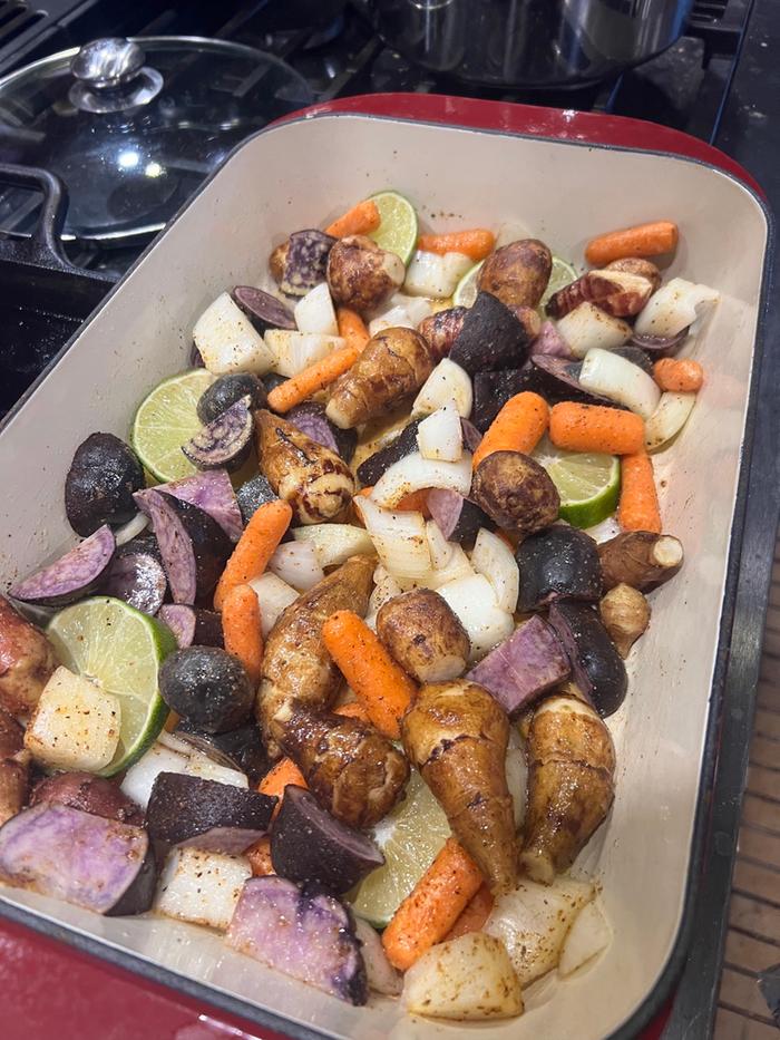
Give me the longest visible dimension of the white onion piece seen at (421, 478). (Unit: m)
0.041m
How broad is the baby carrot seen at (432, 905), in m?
0.018m
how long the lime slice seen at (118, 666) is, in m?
0.059m
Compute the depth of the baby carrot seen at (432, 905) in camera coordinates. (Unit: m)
0.373m
